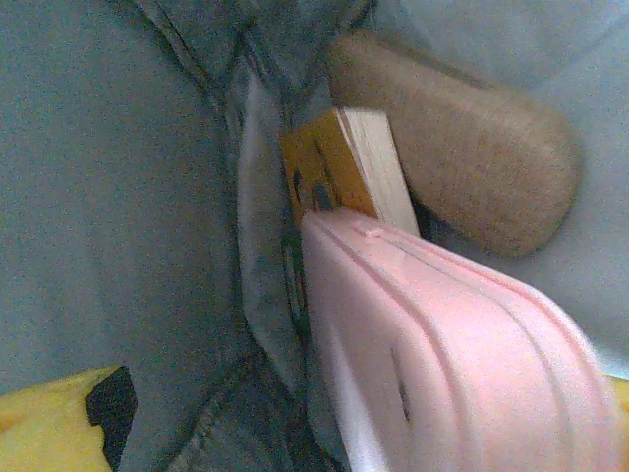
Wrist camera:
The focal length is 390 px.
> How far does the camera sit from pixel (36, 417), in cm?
6.7 centimetres
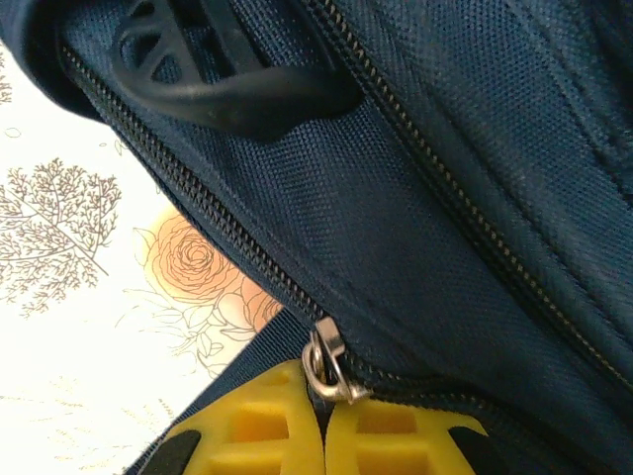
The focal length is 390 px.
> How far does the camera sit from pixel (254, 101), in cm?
6.0 centimetres
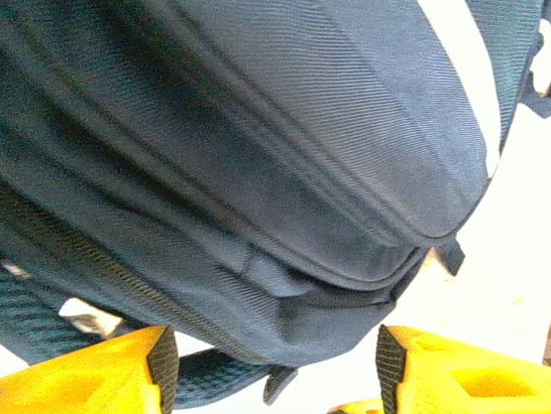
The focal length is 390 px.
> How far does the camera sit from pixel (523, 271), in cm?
48.9 centimetres
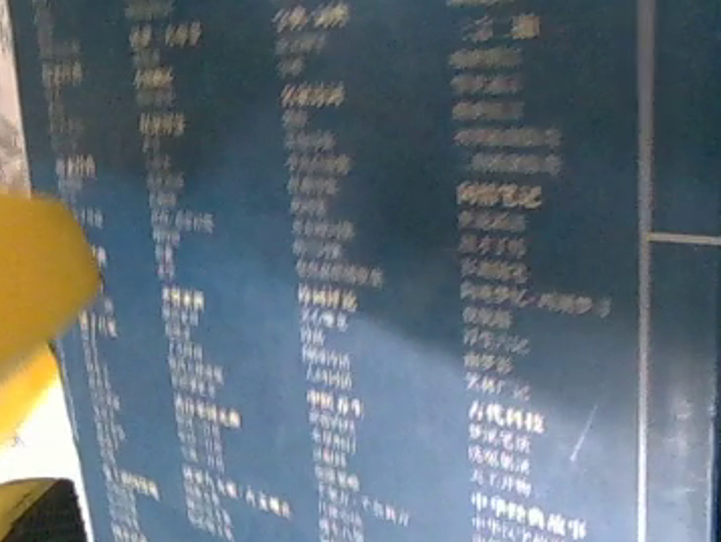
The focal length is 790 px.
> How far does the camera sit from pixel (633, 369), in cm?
9.4 centimetres
